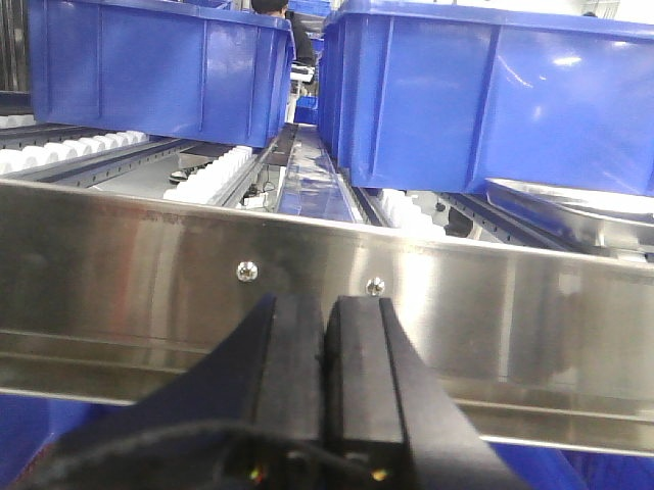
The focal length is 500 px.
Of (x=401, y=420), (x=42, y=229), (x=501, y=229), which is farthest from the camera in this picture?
(x=501, y=229)

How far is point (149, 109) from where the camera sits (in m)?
0.681

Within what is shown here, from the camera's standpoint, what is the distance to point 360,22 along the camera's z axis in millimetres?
474

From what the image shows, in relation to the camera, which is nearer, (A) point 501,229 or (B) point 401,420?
(B) point 401,420

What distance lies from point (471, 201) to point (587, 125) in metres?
0.131

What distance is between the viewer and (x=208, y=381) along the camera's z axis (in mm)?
75

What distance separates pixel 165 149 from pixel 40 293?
0.521 m

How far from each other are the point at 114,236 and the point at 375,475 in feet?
0.555

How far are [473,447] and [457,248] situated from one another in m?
0.157

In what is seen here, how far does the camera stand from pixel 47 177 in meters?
0.426

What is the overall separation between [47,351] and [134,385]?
43 mm

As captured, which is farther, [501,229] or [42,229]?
[501,229]

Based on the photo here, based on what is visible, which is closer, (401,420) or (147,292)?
(401,420)

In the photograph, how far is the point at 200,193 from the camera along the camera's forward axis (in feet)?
1.259

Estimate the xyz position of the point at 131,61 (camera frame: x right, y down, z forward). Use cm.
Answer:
(-23.7, -20.6, 65.1)

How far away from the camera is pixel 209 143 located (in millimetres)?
750

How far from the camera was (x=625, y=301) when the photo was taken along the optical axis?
0.743 ft

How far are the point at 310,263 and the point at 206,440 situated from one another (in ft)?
0.512

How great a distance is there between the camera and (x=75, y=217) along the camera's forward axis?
0.208 m

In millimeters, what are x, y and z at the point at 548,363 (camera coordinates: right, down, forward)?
(106, 65, 232)

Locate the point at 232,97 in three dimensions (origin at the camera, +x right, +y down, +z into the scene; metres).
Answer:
(-0.115, -0.172, 0.696)

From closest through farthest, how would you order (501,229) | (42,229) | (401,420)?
(401,420) → (42,229) → (501,229)

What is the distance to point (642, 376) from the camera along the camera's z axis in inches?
9.27
